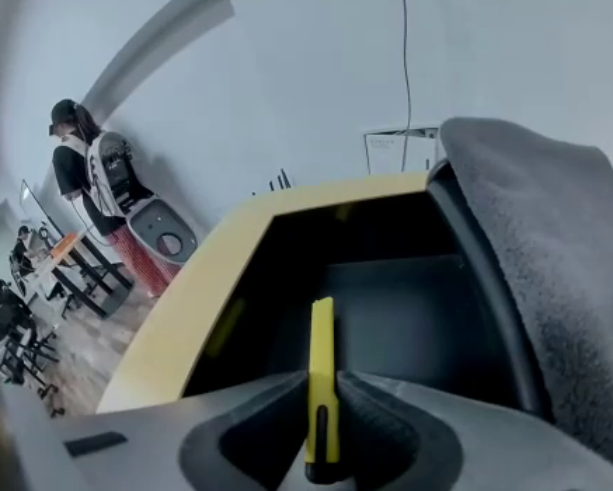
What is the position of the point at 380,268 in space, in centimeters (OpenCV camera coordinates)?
(5.8, 1.7, 15.7)

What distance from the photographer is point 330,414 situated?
87 mm

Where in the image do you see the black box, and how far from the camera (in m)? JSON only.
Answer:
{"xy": [427, 323], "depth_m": 0.113}

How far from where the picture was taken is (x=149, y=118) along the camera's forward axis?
3.338 ft

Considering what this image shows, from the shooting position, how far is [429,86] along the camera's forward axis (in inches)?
22.80

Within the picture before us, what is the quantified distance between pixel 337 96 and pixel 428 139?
360mm

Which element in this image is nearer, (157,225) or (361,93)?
(361,93)

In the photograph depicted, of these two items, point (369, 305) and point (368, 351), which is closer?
point (368, 351)

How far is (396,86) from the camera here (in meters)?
0.621

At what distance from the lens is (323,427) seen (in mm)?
84

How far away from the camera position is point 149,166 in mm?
1238

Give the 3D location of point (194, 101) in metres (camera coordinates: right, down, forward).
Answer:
(-0.566, -0.734, 0.919)

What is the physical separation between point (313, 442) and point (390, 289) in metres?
0.108

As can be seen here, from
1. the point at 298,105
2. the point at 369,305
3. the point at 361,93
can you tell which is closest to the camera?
the point at 369,305

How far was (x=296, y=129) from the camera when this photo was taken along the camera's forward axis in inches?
32.80

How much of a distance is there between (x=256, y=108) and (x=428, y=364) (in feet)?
3.582

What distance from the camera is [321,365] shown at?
0.343ft

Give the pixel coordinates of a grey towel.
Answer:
(573, 279)

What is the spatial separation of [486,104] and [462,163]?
2.674ft
